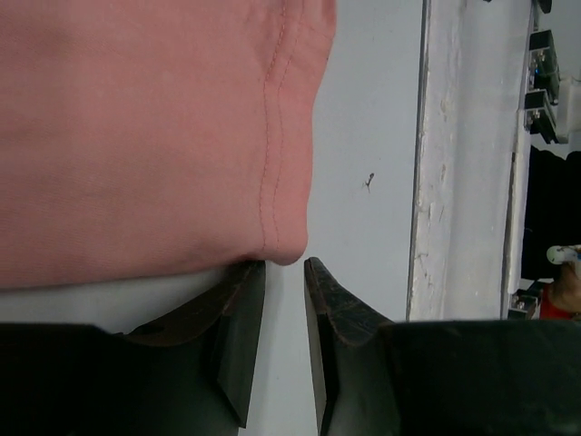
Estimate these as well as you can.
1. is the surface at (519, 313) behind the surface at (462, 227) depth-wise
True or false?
True.
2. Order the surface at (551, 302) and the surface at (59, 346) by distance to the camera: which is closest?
surface at (59, 346)
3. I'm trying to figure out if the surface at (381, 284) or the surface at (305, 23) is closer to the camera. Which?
surface at (305, 23)
